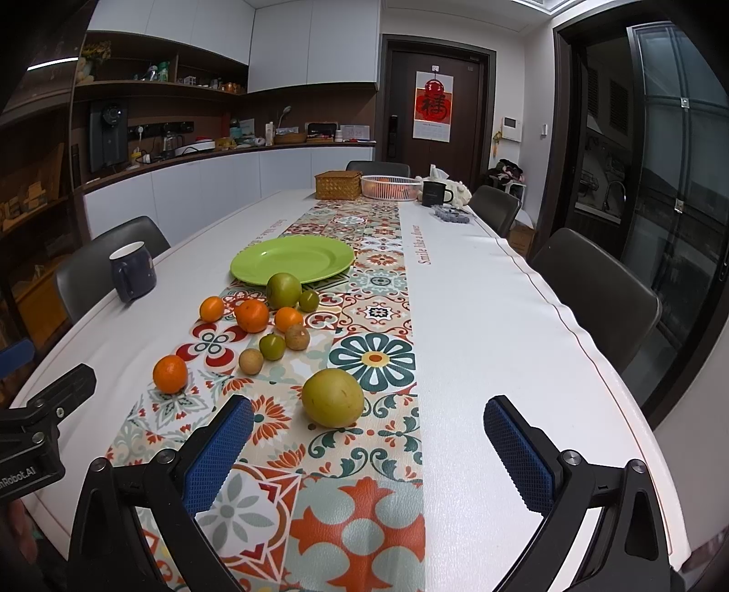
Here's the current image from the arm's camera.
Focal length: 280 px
<question>The empty green plate and the lone orange: which is further from the camera?</question>
<answer>the empty green plate</answer>
<question>I need the width of the large yellow-green pear. Measure in cm.</question>
<answer>4.9 cm</answer>
<question>which one is more distant the large yellow-green pear or the green apple</question>
<answer>the green apple</answer>
<question>How far apart, point to point, are the dark blue mug seen at [132, 271] and the large yellow-green pear seen at [333, 397] (cm)?</question>
<answer>42.7 cm</answer>
<question>At what distance from the camera does the dark blue mug appear (cm)?</question>
<answer>35.1 cm</answer>
